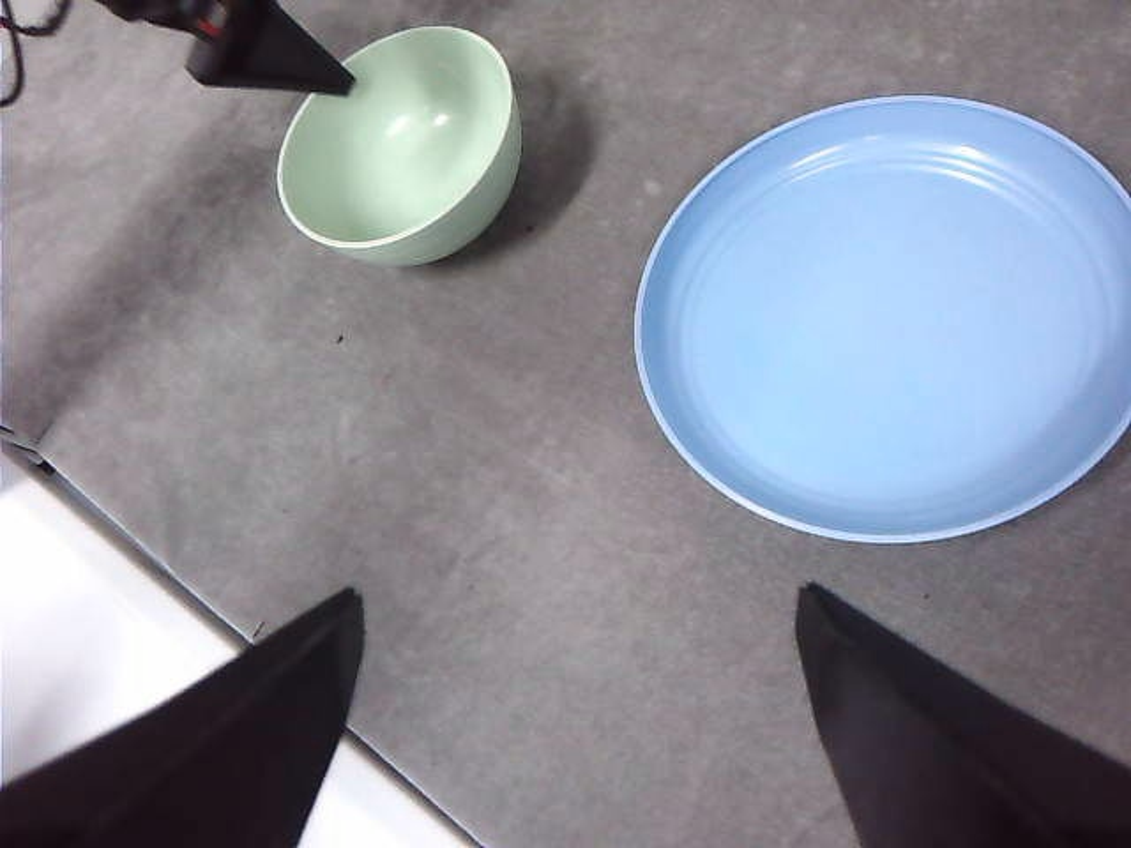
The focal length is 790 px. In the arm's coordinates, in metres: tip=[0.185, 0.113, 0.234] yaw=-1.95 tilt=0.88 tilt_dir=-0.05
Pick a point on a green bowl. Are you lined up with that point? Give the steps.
Green bowl: pixel (398, 168)
Spot straight below the gripper: (781, 729)
Error right in the image ≈ -0.185 m
Error up in the image ≈ 0.306 m
Image right, in the arm's axes = (cos(yaw), sin(yaw)) = (cos(-1.95), sin(-1.95)) = (-0.370, -0.929)
Image up, in the arm's axes = (-sin(yaw), cos(yaw)) = (0.929, -0.370)
Move = error right × image right + error up × image up = -0.185 × (-0.370, -0.929) + 0.306 × (0.929, -0.370) = (0.353, 0.059) m
Goal = tip + move = (0.185, 0.113) + (0.353, 0.059) = (0.538, 0.172) m
Length of the move = √(0.353² + 0.059²) = 0.358 m
Lined up (within 0.02 m)? 0.358 ≥ 0.02, so no
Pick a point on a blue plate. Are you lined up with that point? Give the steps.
Blue plate: pixel (886, 301)
Spot straight below the gripper: (781, 729)
Error right in the image ≈ 0.062 m
Error up in the image ≈ 0.173 m
Image right, in the arm's axes = (cos(yaw), sin(yaw)) = (cos(-1.95), sin(-1.95)) = (-0.370, -0.929)
Image up, in the arm's axes = (-sin(yaw), cos(yaw)) = (0.929, -0.370)
Move = error right × image right + error up × image up = 0.062 × (-0.370, -0.929) + 0.173 × (0.929, -0.370) = (0.138, -0.122) m
Goal = tip + move = (0.185, 0.113) + (0.138, -0.122) = (0.323, -0.009) m
Length of the move = √(0.138² + (-0.122)²) = 0.184 m
Lined up (within 0.02 m)? 0.184 ≥ 0.02, so no
